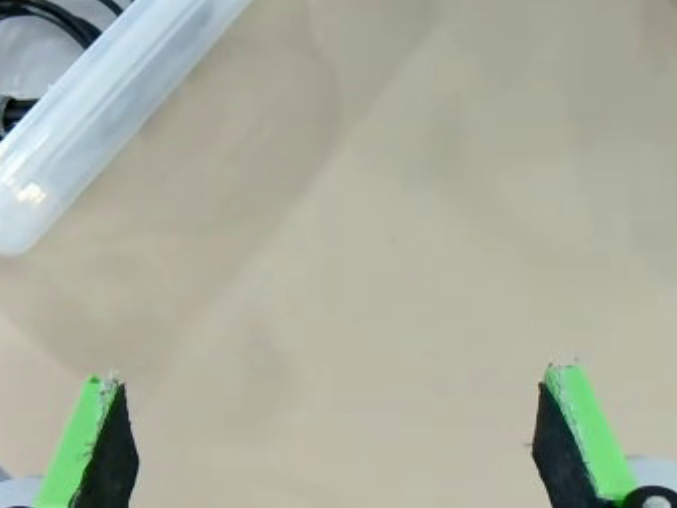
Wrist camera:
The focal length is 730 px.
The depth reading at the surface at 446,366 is sixteen inches.
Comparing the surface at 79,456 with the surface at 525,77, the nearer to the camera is the surface at 79,456.
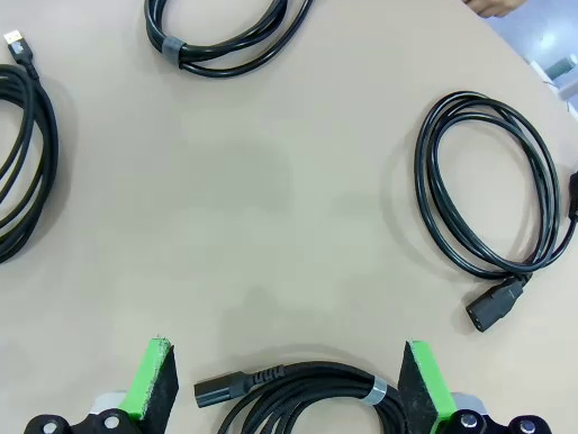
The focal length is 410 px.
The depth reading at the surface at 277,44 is eleven inches.
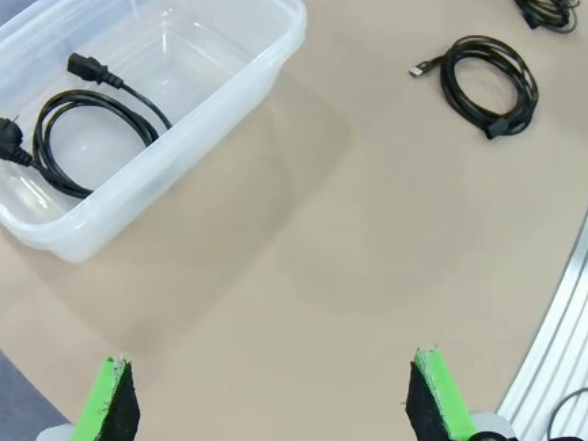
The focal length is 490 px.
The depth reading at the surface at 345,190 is twenty inches.
